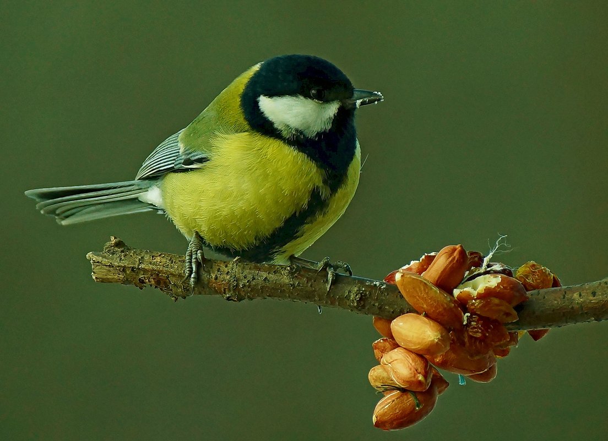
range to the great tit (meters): 0.314
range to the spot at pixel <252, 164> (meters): 0.313
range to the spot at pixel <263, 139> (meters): 0.318
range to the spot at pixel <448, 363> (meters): 0.251
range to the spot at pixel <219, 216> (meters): 0.316
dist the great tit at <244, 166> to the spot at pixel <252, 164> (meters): 0.003
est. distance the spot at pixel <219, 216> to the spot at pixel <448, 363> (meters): 0.099
